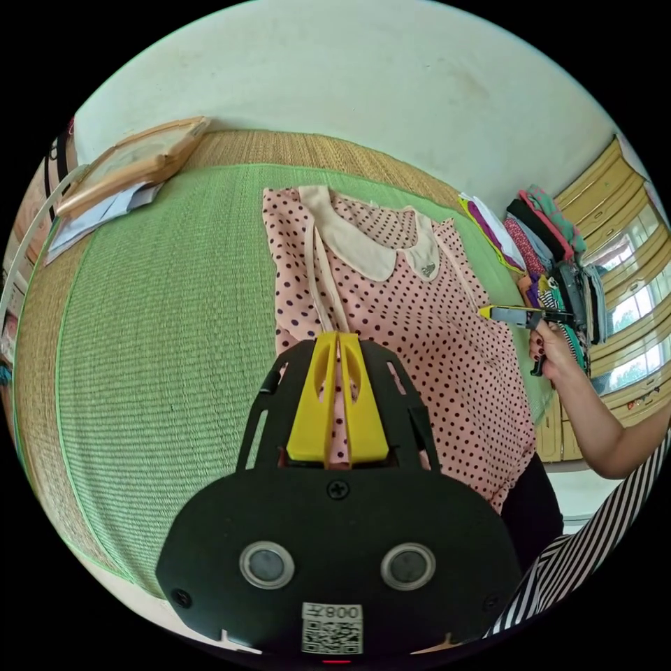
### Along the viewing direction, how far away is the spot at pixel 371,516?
The depth is 40 millimetres.

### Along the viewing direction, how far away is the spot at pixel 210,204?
The depth is 219 millimetres.

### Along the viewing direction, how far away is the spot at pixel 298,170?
The depth is 300 millimetres.

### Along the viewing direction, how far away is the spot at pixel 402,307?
The depth is 274 millimetres.

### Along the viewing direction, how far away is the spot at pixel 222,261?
The depth is 206 millimetres.

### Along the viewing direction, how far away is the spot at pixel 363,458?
The depth is 61 millimetres.

